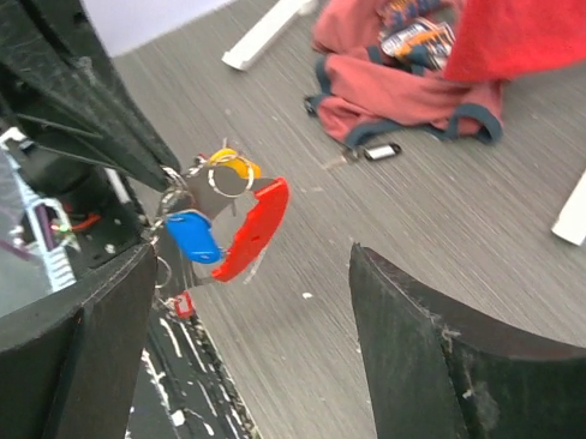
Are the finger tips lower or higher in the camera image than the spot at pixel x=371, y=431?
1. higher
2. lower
1.
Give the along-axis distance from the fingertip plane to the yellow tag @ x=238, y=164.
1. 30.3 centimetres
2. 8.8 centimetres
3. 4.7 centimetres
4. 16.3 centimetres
2.
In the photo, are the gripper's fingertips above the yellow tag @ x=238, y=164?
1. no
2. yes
1.
